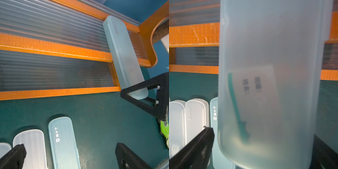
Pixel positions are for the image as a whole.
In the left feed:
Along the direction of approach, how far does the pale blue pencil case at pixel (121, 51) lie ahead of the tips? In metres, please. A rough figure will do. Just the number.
0.18
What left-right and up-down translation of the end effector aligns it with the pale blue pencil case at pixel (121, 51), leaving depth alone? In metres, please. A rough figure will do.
right 0.12, up 0.07
